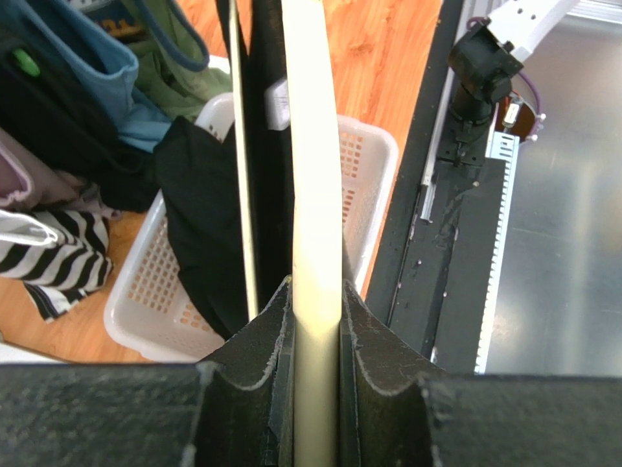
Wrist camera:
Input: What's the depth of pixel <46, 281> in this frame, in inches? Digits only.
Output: 16.0
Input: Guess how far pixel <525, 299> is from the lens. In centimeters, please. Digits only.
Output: 54.8
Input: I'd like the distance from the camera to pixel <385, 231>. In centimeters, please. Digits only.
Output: 60.8
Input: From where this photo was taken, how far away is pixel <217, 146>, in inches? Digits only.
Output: 21.5
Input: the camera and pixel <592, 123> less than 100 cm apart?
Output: yes
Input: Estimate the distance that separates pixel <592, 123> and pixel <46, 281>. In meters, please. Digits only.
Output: 0.765
